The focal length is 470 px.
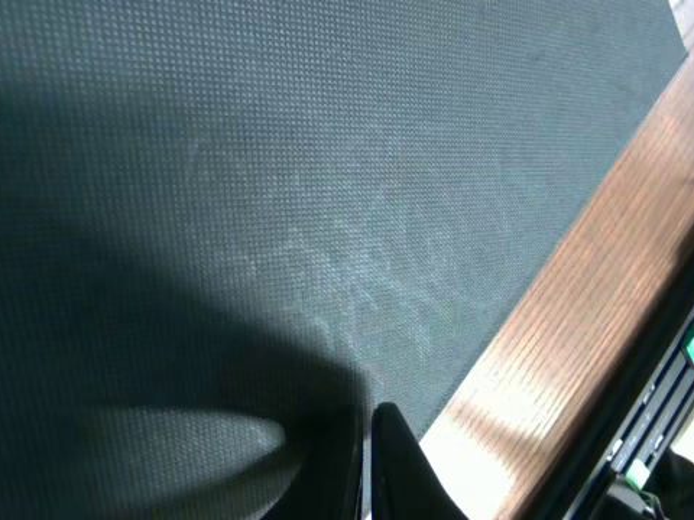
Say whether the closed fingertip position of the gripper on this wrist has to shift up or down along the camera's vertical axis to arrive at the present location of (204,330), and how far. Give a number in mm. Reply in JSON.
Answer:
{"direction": "up", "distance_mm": 23}

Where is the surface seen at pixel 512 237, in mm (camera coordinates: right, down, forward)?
(38, -5, 107)

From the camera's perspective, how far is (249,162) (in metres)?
0.07

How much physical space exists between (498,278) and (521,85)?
0.139ft

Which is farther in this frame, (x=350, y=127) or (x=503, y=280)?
(x=503, y=280)

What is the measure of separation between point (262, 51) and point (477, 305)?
0.225ft

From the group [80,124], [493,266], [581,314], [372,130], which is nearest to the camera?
[80,124]

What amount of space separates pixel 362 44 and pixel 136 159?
41 millimetres

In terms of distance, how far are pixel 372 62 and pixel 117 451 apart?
0.07 meters

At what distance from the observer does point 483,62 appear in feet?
0.30

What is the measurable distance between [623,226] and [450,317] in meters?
0.22

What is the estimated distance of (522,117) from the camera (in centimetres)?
10.1

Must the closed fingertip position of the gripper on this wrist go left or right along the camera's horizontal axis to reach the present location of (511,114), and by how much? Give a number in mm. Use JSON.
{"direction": "right", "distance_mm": 33}

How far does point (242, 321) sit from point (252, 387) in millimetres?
12

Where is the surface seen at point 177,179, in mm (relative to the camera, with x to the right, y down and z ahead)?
(-25, -12, 69)

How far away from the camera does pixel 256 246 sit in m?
0.08

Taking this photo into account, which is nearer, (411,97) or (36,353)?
(36,353)

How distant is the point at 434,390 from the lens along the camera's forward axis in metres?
0.10

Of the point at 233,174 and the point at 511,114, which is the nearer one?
the point at 233,174

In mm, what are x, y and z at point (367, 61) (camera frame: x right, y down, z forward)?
(4, -34, 81)

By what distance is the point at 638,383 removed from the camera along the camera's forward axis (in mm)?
273

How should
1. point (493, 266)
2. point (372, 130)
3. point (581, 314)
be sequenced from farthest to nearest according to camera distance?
point (581, 314) → point (493, 266) → point (372, 130)

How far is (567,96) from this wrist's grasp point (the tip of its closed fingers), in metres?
0.09

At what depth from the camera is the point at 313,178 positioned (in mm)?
80

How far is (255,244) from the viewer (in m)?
0.08

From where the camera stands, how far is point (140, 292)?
0.07 metres

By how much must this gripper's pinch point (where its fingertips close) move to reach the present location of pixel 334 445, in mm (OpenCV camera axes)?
(-4, -5, -22)
